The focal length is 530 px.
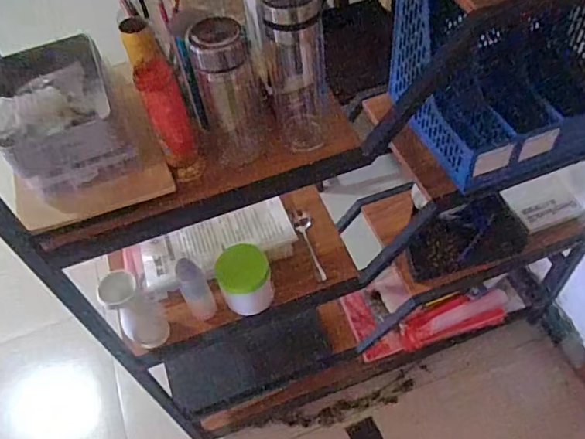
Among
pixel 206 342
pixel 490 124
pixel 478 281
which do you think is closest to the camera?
pixel 490 124

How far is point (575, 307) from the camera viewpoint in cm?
133.2

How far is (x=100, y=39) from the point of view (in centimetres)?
76.9

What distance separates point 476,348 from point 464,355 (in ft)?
0.13

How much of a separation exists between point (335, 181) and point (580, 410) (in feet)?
3.27

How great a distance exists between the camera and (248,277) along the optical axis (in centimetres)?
90.6

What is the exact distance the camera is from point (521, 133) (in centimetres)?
83.2

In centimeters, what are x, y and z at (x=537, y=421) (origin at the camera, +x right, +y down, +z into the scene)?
(68.4, 56.5, 149.2)

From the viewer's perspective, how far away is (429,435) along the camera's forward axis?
4.808ft

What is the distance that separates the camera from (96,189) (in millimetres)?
652

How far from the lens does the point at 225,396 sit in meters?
1.31

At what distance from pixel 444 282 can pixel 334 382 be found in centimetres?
41.6

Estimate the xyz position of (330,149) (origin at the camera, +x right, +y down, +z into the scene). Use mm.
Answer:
(51, -95, 727)

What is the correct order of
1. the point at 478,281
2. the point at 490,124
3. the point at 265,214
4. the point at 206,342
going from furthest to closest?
the point at 478,281, the point at 206,342, the point at 265,214, the point at 490,124

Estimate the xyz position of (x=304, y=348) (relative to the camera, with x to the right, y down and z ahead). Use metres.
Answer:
(0.031, 0.334, 1.386)

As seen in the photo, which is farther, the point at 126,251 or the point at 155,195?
the point at 126,251

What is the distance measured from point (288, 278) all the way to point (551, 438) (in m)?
0.99

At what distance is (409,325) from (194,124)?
92.8 centimetres

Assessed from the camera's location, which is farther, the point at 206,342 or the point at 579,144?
the point at 206,342

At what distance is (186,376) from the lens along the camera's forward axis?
124.5cm

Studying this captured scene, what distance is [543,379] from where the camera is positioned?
1.50 meters

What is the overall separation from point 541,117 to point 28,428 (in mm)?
1507

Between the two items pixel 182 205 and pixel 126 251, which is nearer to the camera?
pixel 182 205
